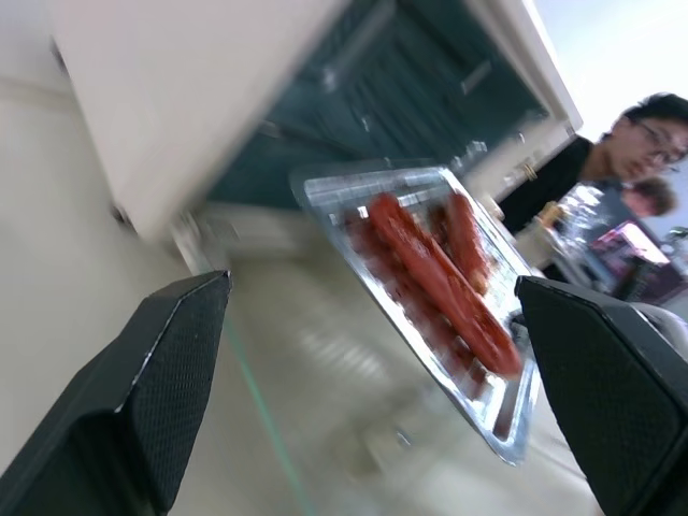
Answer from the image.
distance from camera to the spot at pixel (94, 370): 6.2cm.
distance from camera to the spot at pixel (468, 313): 20.6cm.
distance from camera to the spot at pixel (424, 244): 21.9cm.
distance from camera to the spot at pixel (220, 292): 9.8cm.
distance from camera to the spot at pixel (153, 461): 6.3cm.
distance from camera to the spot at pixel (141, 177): 18.6cm.
